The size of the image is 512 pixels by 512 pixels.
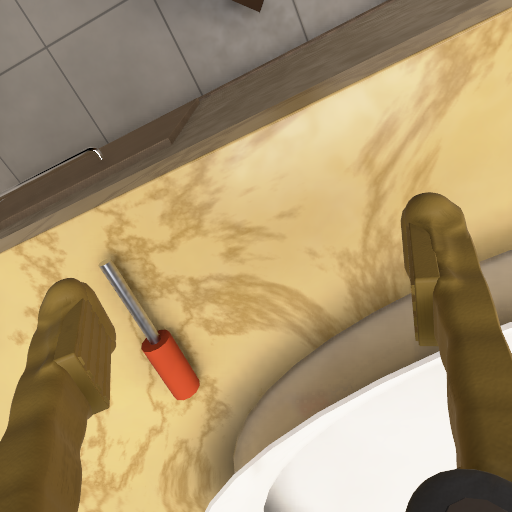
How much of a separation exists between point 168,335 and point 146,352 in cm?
2.1

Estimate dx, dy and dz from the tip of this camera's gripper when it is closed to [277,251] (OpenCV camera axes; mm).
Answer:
(19, -9, 171)

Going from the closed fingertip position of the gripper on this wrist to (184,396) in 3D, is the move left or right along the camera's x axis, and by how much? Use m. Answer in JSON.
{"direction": "left", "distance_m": 0.059}

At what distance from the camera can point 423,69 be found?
24.5cm

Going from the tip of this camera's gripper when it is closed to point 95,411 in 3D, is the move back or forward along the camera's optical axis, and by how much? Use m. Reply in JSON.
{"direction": "back", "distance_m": 0.024}

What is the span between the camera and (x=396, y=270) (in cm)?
31.6

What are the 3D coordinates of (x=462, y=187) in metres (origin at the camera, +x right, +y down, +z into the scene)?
(0.145, -0.048, 0.283)

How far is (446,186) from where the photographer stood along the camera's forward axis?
28.2 centimetres

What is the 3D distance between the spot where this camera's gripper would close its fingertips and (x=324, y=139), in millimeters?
161

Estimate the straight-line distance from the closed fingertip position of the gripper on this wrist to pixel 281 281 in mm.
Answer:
186

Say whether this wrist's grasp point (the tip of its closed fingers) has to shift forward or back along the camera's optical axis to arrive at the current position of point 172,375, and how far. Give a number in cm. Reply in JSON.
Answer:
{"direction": "forward", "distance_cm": 19.9}

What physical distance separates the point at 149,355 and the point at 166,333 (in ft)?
0.072

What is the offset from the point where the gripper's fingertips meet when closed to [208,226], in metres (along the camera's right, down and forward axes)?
(-0.032, -0.027, 0.159)

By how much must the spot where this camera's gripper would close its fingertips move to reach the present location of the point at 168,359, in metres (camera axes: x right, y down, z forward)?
(-0.068, 0.079, 0.192)

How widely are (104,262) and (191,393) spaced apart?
0.453 ft

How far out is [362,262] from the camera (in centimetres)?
31.2

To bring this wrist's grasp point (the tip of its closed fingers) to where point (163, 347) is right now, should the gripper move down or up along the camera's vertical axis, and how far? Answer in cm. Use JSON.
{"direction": "down", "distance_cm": 6.8}

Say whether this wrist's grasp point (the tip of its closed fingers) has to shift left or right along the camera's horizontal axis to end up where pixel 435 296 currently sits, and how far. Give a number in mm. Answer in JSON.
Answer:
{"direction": "right", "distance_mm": 44}

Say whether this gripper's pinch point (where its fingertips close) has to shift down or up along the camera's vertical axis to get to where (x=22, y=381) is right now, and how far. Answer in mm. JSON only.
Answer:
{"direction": "down", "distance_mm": 26}

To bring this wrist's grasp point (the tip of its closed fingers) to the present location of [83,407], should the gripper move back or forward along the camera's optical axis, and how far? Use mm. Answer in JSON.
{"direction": "back", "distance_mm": 30}
